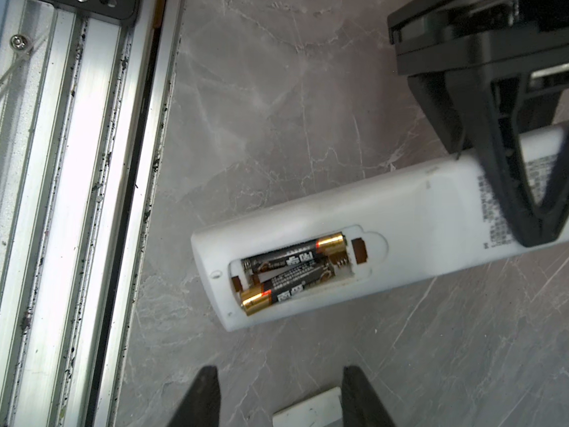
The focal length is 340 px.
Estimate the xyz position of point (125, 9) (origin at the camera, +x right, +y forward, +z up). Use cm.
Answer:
(-11.4, 23.4, 13.8)

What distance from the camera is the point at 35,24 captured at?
0.225 metres

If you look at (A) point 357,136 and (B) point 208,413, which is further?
(A) point 357,136

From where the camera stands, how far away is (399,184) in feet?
0.459

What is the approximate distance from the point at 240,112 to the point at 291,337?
6.94 inches

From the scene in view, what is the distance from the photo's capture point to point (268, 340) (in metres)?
0.277

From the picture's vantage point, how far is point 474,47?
0.333 ft

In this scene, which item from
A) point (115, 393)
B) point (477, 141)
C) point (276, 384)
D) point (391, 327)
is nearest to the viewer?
point (477, 141)

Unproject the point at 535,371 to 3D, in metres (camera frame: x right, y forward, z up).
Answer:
(0.261, 0.356, -0.153)

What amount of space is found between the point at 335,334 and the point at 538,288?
0.233 metres

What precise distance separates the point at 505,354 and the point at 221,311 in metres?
0.330

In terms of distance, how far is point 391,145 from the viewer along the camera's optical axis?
0.994 ft

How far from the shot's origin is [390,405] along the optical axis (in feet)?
1.015

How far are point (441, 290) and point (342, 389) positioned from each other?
0.265 m

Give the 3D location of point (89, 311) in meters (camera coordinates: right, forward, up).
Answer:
(-0.139, 0.245, -0.065)

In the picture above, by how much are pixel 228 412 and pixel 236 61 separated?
258mm

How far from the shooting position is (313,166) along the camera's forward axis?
0.929 ft

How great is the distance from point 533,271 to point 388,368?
0.618 feet

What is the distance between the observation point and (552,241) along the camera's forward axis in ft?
0.465

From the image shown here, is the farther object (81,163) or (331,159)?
(331,159)

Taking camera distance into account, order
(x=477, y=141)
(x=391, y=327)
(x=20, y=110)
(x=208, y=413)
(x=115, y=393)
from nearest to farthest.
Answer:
(x=208, y=413), (x=477, y=141), (x=20, y=110), (x=115, y=393), (x=391, y=327)

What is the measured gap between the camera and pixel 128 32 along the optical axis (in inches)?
9.65

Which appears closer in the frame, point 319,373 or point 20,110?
point 20,110
